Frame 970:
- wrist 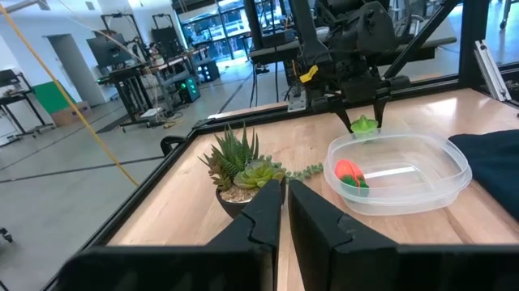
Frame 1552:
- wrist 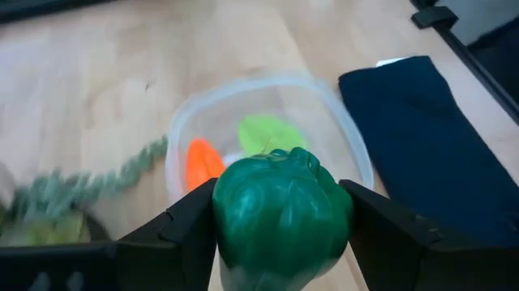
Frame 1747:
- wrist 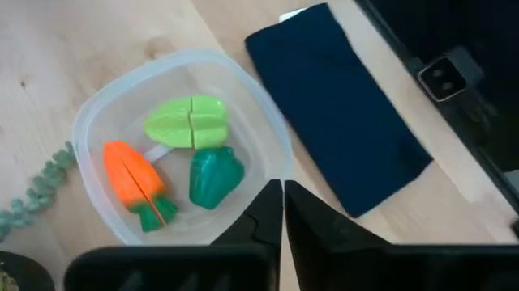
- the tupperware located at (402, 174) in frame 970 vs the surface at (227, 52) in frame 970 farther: The surface at (227, 52) in frame 970.
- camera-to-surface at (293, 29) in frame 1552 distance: 1.2 feet.
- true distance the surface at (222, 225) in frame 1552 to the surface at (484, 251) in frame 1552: 0.2 feet.
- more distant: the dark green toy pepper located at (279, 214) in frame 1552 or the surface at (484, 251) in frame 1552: The dark green toy pepper located at (279, 214) in frame 1552.
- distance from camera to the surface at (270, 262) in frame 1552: 0.2 feet.
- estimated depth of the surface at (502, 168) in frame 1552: 0.8 feet.
